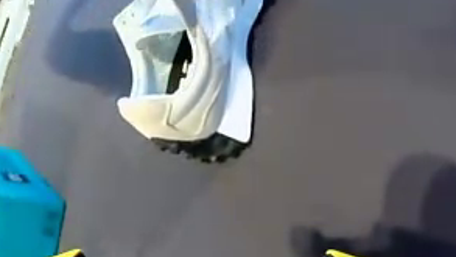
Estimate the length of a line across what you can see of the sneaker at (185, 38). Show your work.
True span ≈ 13.3 cm
Endpoints: (118, 33), (248, 44)
Span in pixels = sqrt((248 - 118)^2 + (44 - 33)^2) = 130 px
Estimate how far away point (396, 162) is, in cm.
22.7
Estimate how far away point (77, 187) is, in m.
0.52
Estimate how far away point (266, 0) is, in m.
0.34
